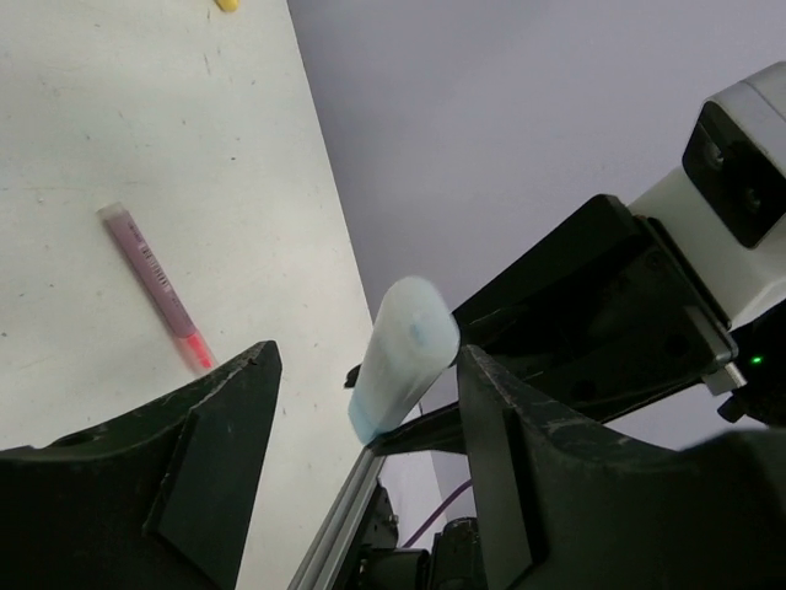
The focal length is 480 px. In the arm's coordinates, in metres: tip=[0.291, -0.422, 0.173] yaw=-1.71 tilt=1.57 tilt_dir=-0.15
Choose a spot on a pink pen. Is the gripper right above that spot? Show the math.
Pink pen: pixel (120, 226)
Going straight down, the gripper lands at: (19, 419)
Gap right in the image ≈ -0.007 m (as if seen from straight overhead; perspective puts the point's pixel right of the landing spot)
Gap up in the image ≈ 0.100 m
Image right, in the arm's axes = (cos(yaw), sin(yaw)) = (cos(-1.71), sin(-1.71)) = (-0.139, -0.990)
Image up, in the arm's axes = (-sin(yaw), cos(yaw)) = (0.990, -0.139)
Move = gap right × image right + gap up × image up = -0.007 × (-0.139, -0.990) + 0.100 × (0.990, -0.139) = (0.100, -0.007) m
Goal = tip + move = (0.291, -0.422) + (0.100, -0.007) = (0.391, -0.429) m
Distance to move = √(0.100² + (-0.007)²) = 0.100 m
Lined up (within 0.02 m)? 0.100 ≥ 0.02, so no
